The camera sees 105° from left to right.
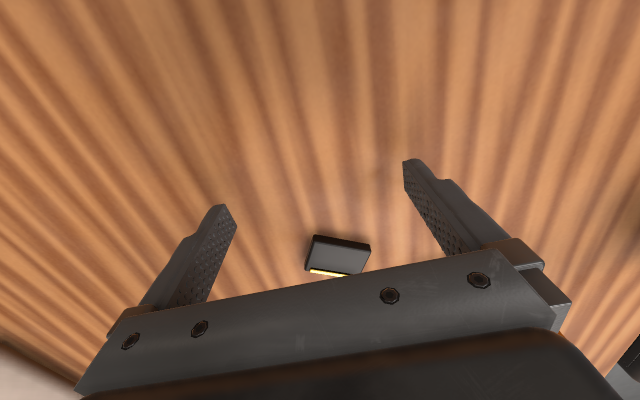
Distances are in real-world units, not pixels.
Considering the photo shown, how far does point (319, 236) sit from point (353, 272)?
0.146 feet

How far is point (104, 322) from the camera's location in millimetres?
250

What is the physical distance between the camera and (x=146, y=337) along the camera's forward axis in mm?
67

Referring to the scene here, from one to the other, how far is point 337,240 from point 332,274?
0.099 feet

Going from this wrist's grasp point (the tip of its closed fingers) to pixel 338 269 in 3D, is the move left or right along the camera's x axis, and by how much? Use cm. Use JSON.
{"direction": "right", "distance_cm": 1.9}

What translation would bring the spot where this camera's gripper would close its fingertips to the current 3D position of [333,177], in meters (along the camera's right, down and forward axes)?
(0.013, -0.013, 0.014)

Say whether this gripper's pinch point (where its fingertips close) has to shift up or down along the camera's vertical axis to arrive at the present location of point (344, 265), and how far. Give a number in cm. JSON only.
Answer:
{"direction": "down", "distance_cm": 5.6}

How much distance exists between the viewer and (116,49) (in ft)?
0.414

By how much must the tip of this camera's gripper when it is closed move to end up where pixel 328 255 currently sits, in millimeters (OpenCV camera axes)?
(11, 46, 39)

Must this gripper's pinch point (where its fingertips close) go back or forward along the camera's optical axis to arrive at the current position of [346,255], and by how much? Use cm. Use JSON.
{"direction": "forward", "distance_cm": 3.9}

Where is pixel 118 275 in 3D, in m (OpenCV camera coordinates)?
(-0.176, 0.066, 0.214)

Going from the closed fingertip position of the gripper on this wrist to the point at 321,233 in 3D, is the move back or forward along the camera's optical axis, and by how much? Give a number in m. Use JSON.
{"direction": "forward", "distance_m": 0.040}

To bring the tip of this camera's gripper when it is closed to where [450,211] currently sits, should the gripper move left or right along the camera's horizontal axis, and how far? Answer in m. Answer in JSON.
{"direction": "right", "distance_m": 0.056}

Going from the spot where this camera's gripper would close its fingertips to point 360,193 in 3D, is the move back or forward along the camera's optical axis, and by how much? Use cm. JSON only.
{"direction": "forward", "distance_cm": 2.1}

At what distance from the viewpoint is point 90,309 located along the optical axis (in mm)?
238

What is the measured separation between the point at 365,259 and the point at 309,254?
45mm

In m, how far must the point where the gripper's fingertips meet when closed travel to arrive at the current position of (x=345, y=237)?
0.059

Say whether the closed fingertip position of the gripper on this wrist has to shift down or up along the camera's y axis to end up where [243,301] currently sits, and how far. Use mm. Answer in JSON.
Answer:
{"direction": "down", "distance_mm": 31}

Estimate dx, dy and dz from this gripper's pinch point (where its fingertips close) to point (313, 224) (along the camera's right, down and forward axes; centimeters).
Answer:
(-0.1, 2.1, 3.5)

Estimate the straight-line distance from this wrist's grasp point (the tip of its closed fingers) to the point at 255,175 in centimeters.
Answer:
4.4
